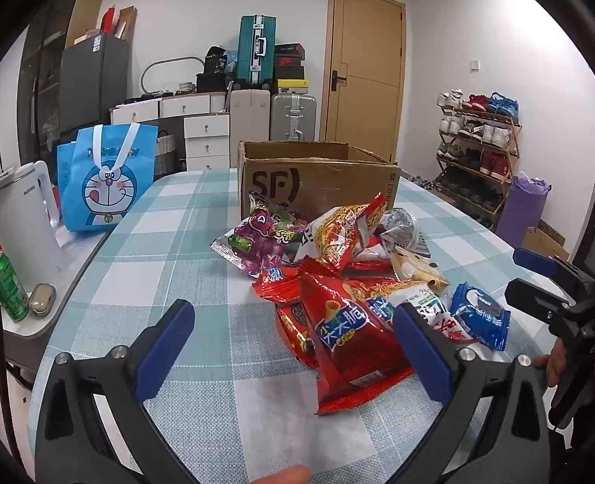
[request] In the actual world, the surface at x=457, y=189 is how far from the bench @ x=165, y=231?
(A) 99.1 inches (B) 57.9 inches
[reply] (A) 99.1 inches
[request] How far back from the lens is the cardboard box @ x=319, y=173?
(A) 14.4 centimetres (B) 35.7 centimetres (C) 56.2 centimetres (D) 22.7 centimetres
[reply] (B) 35.7 centimetres
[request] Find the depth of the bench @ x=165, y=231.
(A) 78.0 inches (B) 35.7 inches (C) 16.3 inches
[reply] (C) 16.3 inches
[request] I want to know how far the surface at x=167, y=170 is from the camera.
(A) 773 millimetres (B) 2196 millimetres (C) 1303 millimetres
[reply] (B) 2196 millimetres
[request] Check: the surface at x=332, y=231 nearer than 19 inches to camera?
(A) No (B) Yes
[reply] (B) Yes
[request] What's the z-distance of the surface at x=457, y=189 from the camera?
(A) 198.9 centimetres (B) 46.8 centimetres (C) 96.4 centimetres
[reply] (A) 198.9 centimetres
